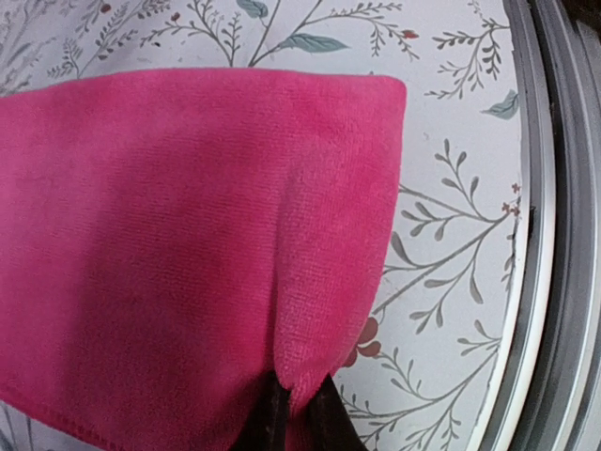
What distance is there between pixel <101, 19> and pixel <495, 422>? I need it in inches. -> 11.9 inches
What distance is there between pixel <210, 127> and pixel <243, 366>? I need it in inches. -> 3.0 inches
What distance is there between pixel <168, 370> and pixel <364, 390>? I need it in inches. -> 2.6 inches
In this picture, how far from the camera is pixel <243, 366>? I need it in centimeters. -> 8.7 centimeters
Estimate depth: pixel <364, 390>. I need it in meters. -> 0.097 meters
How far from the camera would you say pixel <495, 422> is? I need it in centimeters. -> 11.0 centimeters
